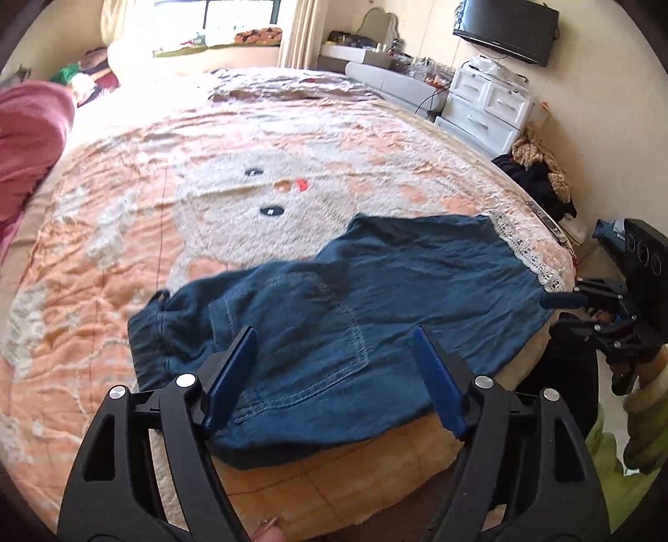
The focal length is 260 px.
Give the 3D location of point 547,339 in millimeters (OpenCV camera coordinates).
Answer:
(313, 107, 269)

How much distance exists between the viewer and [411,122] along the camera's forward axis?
2.484 feet

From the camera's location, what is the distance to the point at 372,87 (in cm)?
174.5

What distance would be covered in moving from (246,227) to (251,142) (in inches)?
10.56

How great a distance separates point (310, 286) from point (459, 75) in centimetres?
170.8

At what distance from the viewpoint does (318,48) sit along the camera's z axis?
205.8 centimetres

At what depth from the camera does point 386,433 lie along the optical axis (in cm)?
16.7

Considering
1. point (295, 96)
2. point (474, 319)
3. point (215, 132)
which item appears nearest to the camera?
point (474, 319)

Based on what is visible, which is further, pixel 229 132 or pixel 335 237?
pixel 229 132

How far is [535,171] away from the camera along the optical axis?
0.913m

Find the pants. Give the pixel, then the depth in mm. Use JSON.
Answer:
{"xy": [355, 316], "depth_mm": 216}

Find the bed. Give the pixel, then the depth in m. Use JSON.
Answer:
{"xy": [125, 209], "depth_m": 0.282}

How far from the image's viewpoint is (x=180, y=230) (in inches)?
10.89

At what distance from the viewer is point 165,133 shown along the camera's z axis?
464 mm

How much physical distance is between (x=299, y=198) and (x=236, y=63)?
2.742 m

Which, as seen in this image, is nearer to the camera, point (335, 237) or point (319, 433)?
point (319, 433)

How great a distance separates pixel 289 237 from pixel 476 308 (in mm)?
226

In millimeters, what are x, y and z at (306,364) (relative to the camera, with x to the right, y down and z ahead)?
(-18, 65, 162)

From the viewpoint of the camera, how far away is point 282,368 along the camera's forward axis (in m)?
0.152
